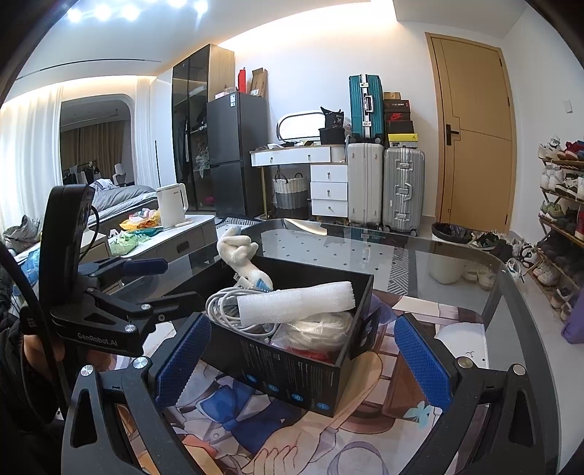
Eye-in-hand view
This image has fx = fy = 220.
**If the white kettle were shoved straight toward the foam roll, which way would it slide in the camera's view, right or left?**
right

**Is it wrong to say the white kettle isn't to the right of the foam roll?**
no

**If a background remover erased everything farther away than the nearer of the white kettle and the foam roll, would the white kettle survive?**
no

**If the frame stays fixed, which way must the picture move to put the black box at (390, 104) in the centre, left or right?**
left

